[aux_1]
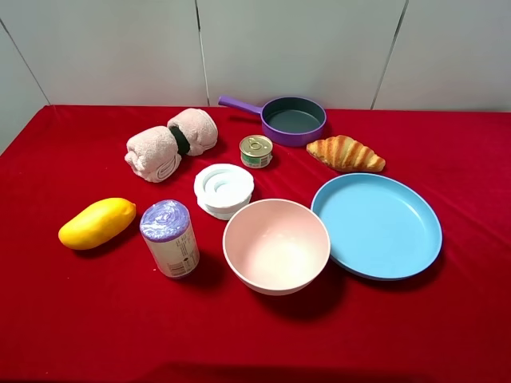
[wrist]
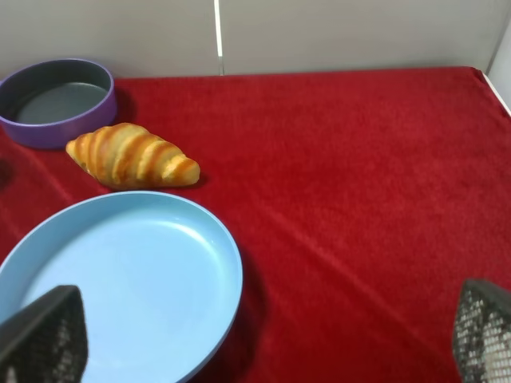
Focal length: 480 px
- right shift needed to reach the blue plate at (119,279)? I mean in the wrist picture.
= no
